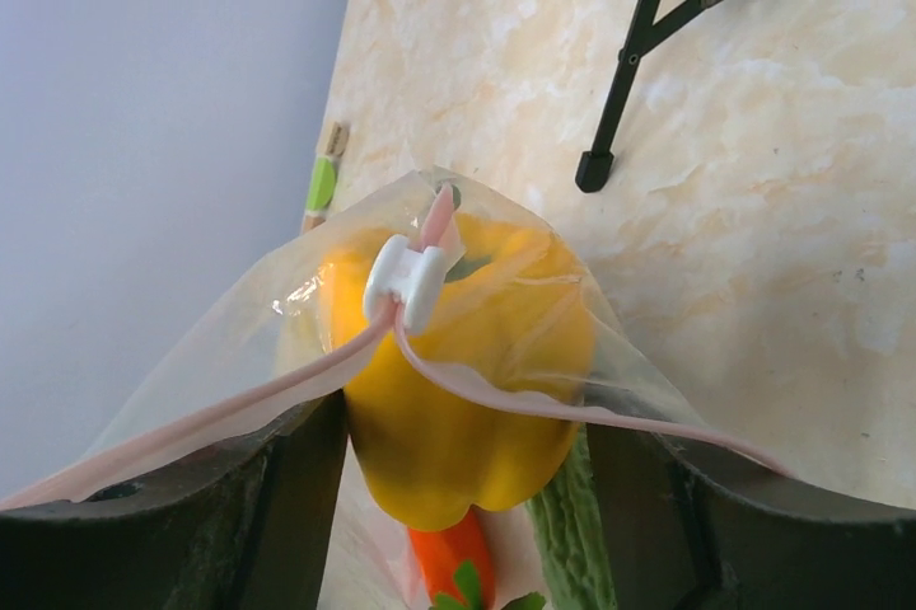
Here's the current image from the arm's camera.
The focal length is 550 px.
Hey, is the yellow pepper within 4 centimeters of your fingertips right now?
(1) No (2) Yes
2
